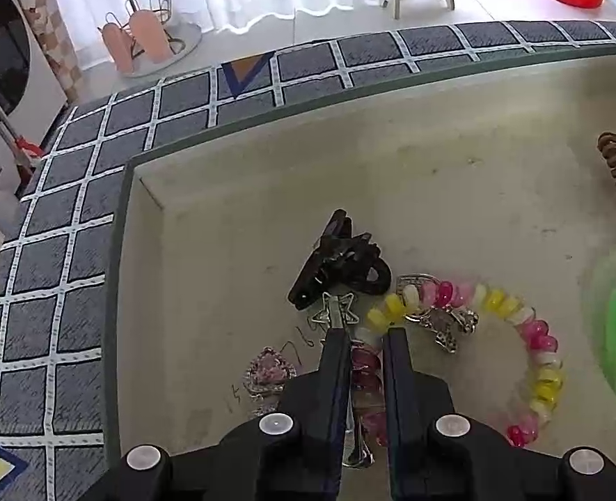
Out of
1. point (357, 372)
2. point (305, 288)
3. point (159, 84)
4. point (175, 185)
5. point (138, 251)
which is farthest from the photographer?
point (159, 84)

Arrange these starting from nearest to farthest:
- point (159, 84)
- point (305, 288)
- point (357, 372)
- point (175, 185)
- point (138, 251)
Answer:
point (357, 372) → point (305, 288) → point (138, 251) → point (175, 185) → point (159, 84)

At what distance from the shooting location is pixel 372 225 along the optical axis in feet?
0.585

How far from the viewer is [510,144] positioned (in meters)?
0.189

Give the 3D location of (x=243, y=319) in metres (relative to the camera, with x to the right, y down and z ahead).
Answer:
(-0.025, 0.027, 0.165)

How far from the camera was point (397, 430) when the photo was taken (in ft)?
0.260

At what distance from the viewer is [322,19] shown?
150.0 cm

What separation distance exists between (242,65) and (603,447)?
0.974ft

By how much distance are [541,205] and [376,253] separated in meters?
0.079

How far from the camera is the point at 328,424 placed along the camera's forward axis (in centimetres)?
8.1

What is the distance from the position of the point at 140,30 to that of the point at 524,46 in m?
1.508

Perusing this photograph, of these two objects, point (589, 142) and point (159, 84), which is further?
point (159, 84)

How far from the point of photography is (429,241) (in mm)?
168

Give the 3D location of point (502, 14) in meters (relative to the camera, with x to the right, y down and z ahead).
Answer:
(0.714, -0.898, 1.325)

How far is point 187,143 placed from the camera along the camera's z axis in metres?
0.191

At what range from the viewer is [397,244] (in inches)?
6.70

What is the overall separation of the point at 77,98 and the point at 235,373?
1788mm

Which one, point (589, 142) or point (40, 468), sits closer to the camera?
point (40, 468)

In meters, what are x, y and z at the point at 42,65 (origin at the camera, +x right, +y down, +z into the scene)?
(-1.039, -0.669, 1.296)

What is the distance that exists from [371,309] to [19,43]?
1651 millimetres

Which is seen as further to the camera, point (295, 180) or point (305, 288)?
point (295, 180)

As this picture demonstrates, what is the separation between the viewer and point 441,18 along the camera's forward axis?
1360 millimetres

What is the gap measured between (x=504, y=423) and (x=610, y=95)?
0.652 feet
